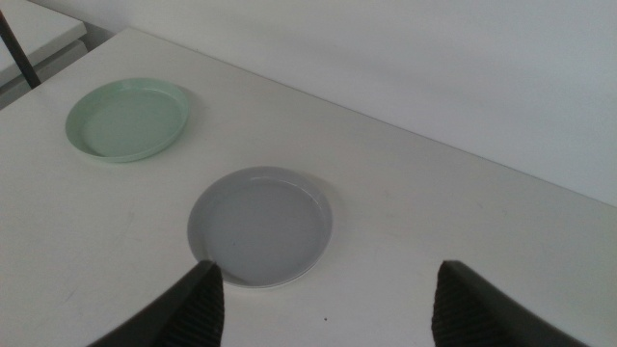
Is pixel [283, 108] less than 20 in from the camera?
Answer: no
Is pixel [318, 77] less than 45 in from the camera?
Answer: yes
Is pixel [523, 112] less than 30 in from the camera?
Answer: yes
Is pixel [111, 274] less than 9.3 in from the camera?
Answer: no
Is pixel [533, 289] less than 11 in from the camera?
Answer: no
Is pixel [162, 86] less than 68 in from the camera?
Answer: yes
